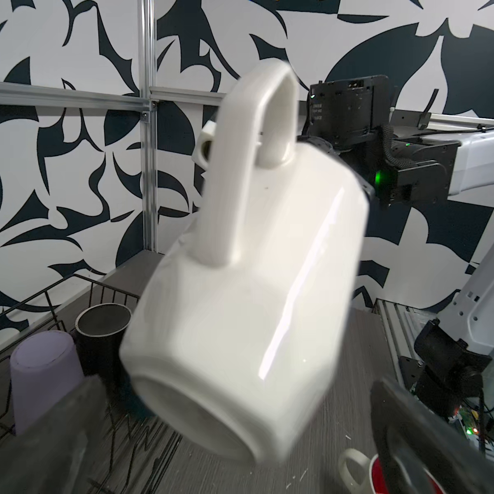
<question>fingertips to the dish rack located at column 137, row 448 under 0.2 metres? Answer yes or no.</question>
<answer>No.</answer>
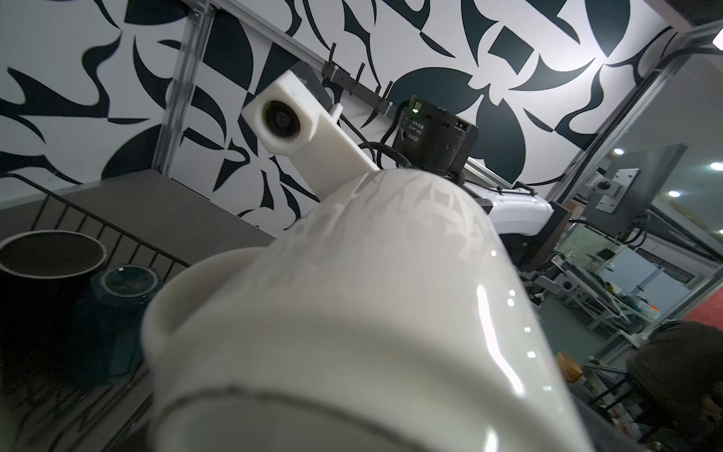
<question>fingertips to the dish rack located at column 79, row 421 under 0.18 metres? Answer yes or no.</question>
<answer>No.</answer>
